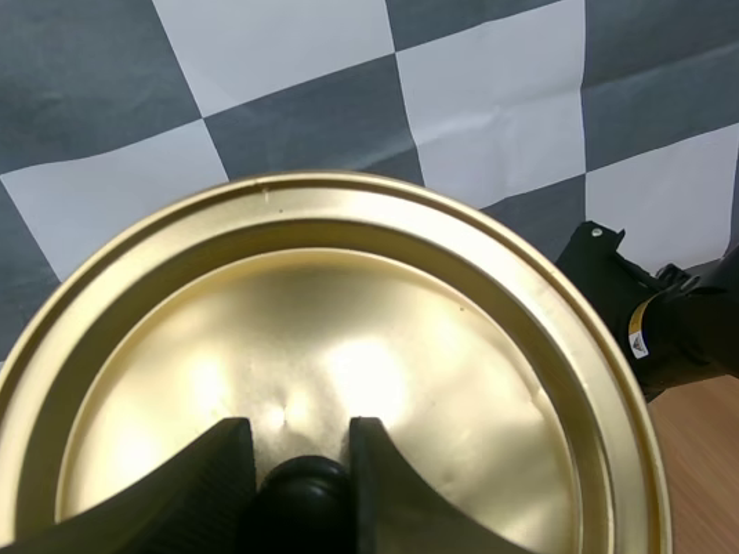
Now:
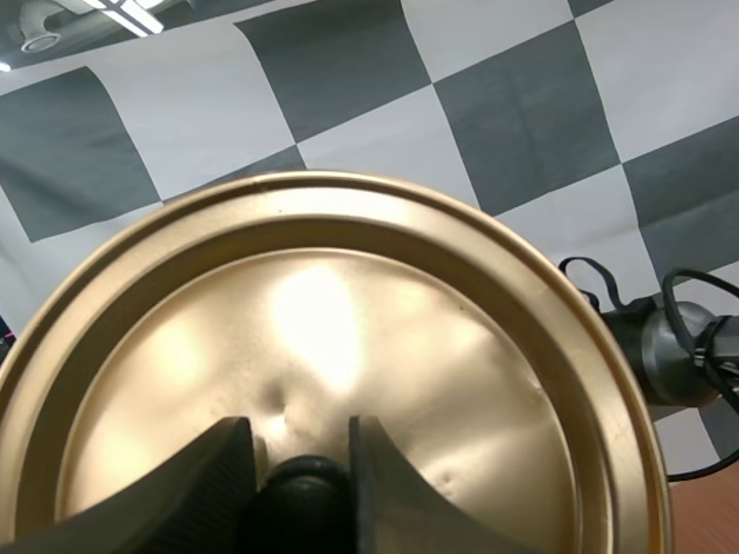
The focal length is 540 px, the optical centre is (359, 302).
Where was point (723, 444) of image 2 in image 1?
hidden
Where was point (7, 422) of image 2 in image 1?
moved
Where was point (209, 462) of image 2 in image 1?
on the gripper
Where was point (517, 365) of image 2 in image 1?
moved
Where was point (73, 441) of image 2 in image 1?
moved
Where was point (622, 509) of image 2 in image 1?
moved
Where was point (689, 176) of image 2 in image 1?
[656, 25]
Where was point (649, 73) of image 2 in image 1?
out of view
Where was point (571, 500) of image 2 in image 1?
moved
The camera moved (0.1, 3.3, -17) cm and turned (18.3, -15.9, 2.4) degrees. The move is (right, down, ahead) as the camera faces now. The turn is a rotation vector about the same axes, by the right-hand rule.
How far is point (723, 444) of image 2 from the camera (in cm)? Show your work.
Match in image 1: hidden, so can't triangulate
Estimated depth ≈ 65.1 cm
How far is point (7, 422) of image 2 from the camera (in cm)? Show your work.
Match in image 1: it moved, so can't triangulate
Estimated depth ≈ 14.2 cm
